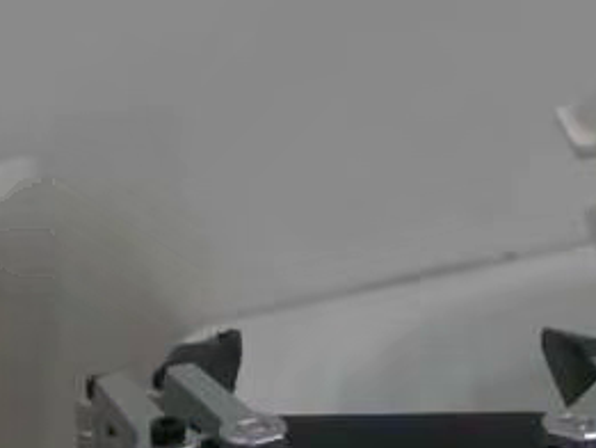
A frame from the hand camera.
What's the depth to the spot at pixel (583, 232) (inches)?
Approximately 27.1 inches
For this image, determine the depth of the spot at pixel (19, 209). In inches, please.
Approximately 30.2 inches
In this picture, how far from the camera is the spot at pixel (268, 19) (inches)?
Approximately 26.3 inches
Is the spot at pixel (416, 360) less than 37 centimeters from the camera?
No
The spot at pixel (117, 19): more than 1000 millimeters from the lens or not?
No
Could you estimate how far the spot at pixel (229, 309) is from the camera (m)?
Approximately 0.772 meters
